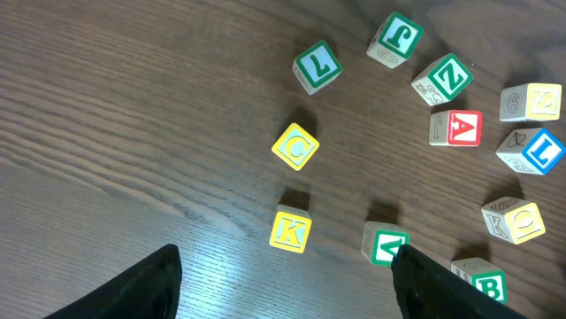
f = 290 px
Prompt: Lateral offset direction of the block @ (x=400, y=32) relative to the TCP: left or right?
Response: To bring the tool in line with the block @ (x=400, y=32), nudge it right.

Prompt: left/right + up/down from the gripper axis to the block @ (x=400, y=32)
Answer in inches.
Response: To center the block @ (x=400, y=32) on the tool axis, the gripper moves 3.8in right and 2.5in up.

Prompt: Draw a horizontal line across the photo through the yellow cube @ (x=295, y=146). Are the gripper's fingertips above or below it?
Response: The gripper's fingertips appear below the yellow cube @ (x=295, y=146) in the photo.

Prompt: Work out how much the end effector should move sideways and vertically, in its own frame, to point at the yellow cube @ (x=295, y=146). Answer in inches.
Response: To line the gripper up with the yellow cube @ (x=295, y=146) in its own frame, it should move 0.4in right and 0.9in down.

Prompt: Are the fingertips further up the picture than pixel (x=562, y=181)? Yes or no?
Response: No.

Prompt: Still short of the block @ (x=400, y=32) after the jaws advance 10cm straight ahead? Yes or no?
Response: Yes

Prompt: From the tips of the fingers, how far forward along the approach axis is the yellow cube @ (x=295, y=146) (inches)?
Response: The axial distance from the jaws to the yellow cube @ (x=295, y=146) is 5.8in.

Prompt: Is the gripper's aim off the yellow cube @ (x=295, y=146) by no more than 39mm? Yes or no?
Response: Yes

